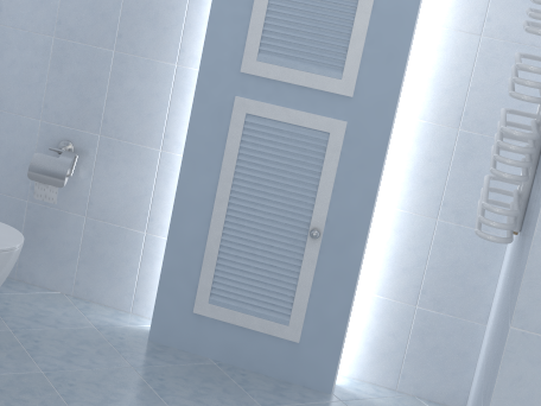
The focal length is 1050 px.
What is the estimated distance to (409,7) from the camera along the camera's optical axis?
11.4 ft

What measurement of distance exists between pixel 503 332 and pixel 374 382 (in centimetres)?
109

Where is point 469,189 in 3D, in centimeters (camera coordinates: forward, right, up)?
(377, 70, 5)

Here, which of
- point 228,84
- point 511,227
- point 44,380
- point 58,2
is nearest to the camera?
point 511,227

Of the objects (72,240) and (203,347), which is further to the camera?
(72,240)

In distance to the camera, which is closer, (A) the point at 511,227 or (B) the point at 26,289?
(A) the point at 511,227

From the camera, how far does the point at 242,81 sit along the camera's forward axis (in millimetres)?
3656

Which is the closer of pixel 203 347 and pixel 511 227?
pixel 511 227

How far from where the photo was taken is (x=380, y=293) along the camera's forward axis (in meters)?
3.91

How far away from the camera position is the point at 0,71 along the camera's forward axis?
13.3 ft

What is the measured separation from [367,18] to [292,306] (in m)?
1.05

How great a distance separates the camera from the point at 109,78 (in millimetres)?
3972

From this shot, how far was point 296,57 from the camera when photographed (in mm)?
3600

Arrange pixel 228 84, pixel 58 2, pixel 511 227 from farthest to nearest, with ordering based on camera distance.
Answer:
pixel 58 2 → pixel 228 84 → pixel 511 227

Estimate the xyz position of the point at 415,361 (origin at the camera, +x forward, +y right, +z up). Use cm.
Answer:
(394, 53, -57)

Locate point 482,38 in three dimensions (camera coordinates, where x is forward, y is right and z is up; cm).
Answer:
(365, 73, 57)

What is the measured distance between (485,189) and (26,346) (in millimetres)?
1651

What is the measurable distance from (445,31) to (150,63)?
3.58 feet

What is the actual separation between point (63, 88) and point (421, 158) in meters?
1.39

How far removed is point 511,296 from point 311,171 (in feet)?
3.05

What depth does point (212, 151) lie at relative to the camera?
12.2 ft

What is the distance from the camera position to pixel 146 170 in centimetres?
401

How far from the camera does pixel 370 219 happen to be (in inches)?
144
